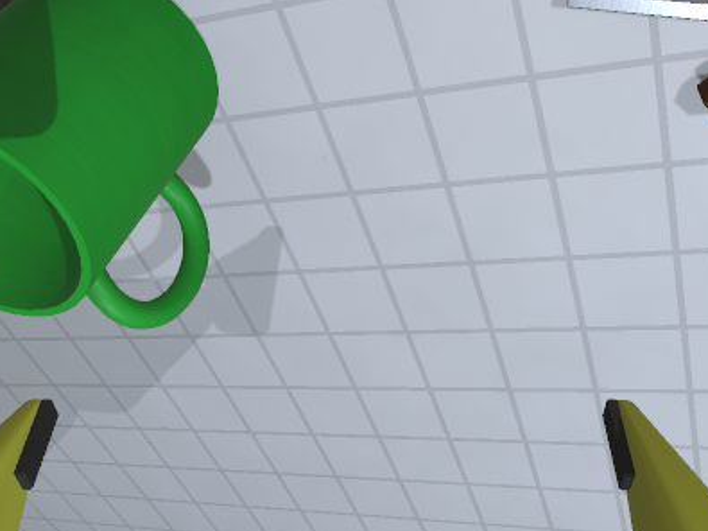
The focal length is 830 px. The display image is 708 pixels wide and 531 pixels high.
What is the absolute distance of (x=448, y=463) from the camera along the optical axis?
17.09 inches

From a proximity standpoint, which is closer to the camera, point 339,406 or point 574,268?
point 574,268

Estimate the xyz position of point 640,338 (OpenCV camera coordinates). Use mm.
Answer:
(117, 30, 334)

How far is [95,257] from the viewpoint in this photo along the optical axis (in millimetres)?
249

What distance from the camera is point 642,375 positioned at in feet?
1.142

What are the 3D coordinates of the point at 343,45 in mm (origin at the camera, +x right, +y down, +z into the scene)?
(-4, -74, 283)

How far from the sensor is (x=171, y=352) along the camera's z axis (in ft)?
1.434

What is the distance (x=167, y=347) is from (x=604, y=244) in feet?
0.771

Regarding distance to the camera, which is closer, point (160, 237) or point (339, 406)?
point (160, 237)

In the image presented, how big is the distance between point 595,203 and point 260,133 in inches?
5.04

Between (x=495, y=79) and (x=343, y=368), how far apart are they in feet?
0.588

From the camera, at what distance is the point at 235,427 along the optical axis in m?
0.470

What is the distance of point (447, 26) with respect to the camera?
0.875 ft

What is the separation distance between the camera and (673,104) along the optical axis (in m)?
0.262

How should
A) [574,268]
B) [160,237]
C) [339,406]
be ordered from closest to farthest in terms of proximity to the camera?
1. [574,268]
2. [160,237]
3. [339,406]

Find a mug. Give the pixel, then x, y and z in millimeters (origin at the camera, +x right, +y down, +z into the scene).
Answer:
[77,128], at (-79, -39, 243)

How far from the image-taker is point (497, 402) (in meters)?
0.388

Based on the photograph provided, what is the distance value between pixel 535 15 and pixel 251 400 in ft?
0.876
